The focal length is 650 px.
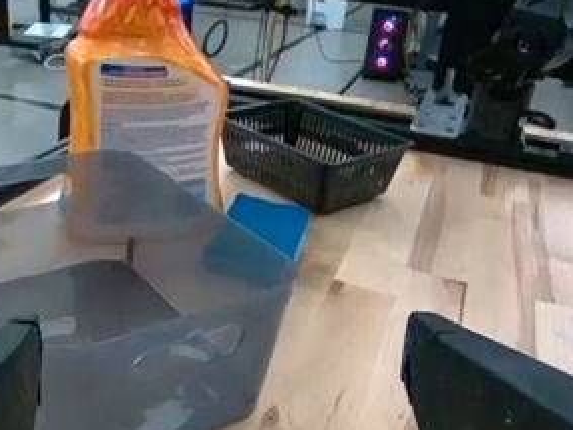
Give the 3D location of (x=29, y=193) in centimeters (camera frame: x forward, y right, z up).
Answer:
(40.2, -16.7, 1.4)

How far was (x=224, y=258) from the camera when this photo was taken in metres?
0.360

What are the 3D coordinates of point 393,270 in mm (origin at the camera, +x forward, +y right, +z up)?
(500, 75, -41)

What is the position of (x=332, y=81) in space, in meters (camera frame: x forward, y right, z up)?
(4.162, 0.264, 0.825)

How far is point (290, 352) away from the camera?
392 mm

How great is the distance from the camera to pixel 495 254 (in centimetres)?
54.7

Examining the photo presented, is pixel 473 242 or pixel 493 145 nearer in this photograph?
pixel 473 242

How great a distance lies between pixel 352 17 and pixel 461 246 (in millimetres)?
4973

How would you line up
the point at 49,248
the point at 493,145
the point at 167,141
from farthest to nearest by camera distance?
1. the point at 493,145
2. the point at 167,141
3. the point at 49,248

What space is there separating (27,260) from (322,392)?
0.209m

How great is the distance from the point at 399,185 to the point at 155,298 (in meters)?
0.311

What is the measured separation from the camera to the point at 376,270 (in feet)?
1.631

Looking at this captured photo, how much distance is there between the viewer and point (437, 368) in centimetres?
10.1

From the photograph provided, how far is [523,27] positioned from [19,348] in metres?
0.673

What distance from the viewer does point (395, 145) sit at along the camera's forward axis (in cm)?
61.6

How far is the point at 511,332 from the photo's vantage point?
44.6 cm

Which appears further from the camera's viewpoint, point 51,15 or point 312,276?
point 51,15

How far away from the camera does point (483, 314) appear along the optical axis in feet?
1.515

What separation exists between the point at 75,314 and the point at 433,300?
0.795ft

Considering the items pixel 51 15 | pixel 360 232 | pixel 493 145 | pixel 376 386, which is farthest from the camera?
pixel 51 15

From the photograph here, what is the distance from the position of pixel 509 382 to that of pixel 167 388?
0.726ft

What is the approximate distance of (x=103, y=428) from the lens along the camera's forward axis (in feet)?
0.888

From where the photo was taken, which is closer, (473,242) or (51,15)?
(473,242)
